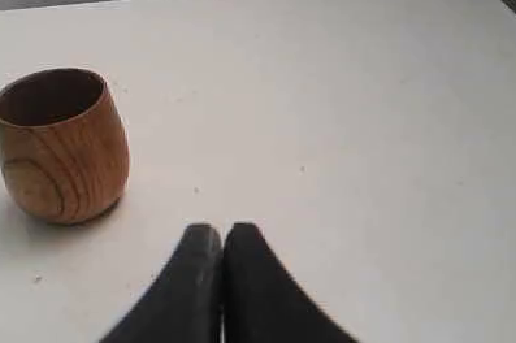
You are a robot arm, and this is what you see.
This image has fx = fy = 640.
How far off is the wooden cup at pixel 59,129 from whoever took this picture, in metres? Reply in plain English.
From where the picture was taken, the wooden cup at pixel 59,129 is about 0.347m away.
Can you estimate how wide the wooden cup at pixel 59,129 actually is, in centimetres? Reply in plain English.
The wooden cup at pixel 59,129 is approximately 7.3cm in width.
